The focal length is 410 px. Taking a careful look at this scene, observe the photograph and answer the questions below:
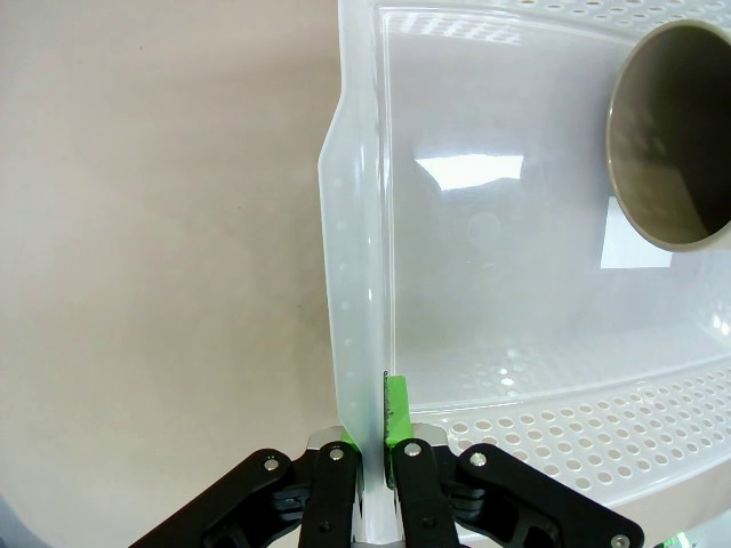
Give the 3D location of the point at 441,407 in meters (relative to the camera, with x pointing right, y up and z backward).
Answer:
(0.041, -0.068, -0.211)

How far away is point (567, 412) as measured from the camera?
0.20 m

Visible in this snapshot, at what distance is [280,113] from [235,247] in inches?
2.47

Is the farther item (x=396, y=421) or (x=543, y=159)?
(x=543, y=159)

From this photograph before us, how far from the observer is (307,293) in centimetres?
18.9

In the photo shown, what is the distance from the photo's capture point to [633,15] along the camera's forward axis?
13.2cm

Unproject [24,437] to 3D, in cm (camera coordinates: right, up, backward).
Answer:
(-28.0, -13.0, -23.9)

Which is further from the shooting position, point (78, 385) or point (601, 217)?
point (78, 385)

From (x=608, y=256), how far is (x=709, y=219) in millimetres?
66

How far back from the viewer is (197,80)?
0.15 meters

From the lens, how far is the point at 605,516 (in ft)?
0.22

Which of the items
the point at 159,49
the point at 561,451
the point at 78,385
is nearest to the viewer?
the point at 159,49

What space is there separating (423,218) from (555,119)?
0.08 m

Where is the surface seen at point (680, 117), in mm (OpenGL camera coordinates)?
(155, 80, -150)

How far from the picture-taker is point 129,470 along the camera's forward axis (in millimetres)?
240

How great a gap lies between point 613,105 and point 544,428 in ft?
0.53

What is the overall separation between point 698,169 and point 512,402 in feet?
0.53

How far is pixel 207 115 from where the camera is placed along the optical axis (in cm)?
16.0

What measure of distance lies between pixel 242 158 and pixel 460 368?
145mm

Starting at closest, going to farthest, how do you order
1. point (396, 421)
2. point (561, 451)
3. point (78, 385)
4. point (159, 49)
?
point (396, 421) → point (159, 49) → point (561, 451) → point (78, 385)

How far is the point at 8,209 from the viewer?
6.81 inches

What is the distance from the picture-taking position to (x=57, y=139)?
161mm

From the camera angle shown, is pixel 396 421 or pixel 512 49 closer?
pixel 396 421
